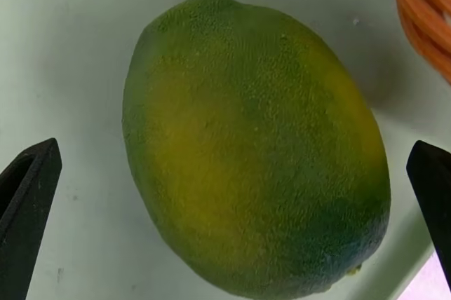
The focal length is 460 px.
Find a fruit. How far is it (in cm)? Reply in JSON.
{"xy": [252, 145], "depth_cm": 9.9}
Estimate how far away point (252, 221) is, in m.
0.103
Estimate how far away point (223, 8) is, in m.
0.110
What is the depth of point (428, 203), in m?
0.117
